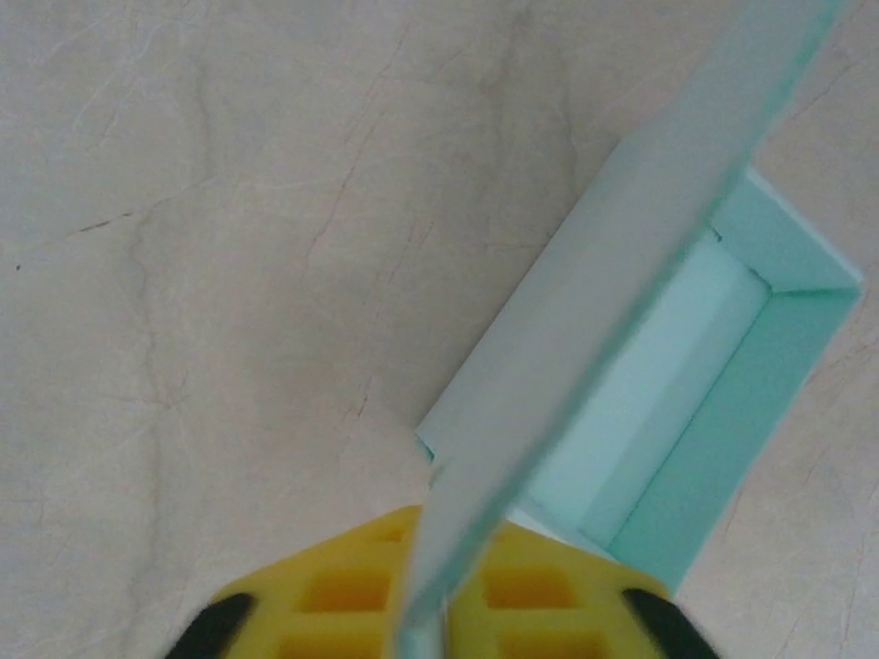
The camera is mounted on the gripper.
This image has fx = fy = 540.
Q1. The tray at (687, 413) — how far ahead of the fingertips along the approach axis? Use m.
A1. Approx. 0.125 m.

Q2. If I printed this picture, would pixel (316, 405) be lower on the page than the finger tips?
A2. No.

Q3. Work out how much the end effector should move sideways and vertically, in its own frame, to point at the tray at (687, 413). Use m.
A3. 0.111 m to the right and 0.062 m down.

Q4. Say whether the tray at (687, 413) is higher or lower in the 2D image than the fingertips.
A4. Higher.

